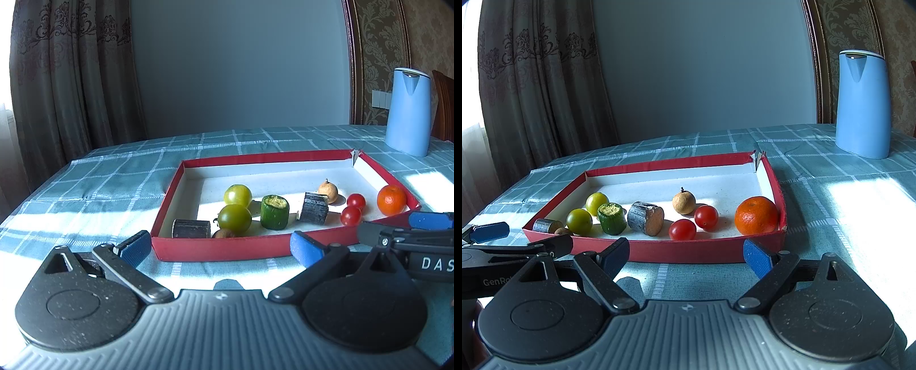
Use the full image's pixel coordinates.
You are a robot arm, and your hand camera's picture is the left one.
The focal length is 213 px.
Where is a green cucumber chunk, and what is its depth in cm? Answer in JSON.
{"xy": [275, 212], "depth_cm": 22.1}
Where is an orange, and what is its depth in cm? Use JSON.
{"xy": [391, 199], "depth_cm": 20.1}
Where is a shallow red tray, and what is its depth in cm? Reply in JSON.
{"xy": [227, 250], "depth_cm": 18.2}
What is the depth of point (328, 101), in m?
0.973
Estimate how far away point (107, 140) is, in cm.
91.1
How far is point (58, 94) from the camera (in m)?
0.603
